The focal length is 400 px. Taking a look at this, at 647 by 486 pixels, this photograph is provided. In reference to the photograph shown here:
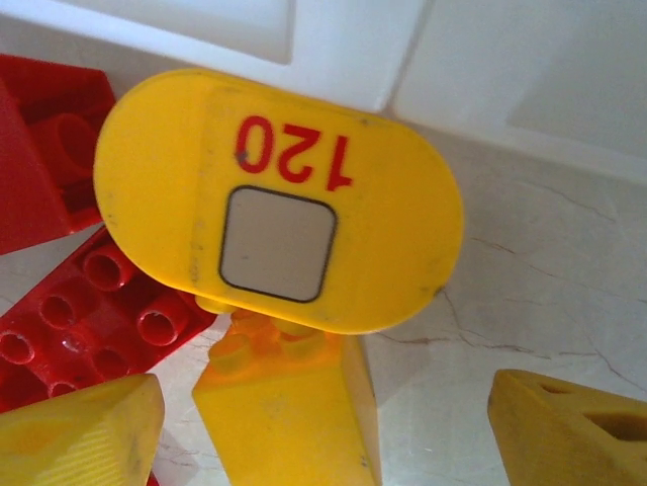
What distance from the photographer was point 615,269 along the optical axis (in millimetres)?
96

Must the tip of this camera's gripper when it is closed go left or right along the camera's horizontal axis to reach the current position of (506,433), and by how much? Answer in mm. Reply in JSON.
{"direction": "right", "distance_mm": 40}

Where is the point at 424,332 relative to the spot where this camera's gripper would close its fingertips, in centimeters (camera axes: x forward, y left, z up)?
(1.3, -2.7, 1.2)

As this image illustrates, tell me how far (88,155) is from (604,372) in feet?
0.440

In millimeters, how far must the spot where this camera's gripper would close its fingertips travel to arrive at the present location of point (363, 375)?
14

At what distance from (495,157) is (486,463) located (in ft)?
0.295

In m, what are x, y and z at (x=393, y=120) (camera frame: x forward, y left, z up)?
(0.061, -0.011, 0.019)

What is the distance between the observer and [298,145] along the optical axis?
62mm

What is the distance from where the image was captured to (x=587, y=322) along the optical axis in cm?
10.1

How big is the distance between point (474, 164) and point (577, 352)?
5.8 centimetres

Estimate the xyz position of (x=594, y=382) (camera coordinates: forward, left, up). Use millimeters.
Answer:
(106, -75, -37)

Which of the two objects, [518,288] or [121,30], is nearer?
[121,30]

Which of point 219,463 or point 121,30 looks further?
point 219,463

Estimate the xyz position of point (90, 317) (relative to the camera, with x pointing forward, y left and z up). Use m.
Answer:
(0.090, 0.052, -0.017)

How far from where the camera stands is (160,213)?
6.8 centimetres

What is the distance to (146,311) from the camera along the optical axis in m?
0.084

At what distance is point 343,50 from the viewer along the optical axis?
51 mm

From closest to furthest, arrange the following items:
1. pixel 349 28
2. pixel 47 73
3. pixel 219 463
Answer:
pixel 349 28 → pixel 47 73 → pixel 219 463

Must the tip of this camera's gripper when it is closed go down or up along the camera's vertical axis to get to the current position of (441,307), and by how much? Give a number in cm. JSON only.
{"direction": "up", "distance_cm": 1.9}

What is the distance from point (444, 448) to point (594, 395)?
0.179ft

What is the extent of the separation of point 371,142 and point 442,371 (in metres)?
0.075

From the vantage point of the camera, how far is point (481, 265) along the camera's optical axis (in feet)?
0.324

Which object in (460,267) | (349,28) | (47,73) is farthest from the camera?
(460,267)

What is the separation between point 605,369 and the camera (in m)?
0.105

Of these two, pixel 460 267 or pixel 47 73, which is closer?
pixel 47 73

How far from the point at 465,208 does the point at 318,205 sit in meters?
0.046

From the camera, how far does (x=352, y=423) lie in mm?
79
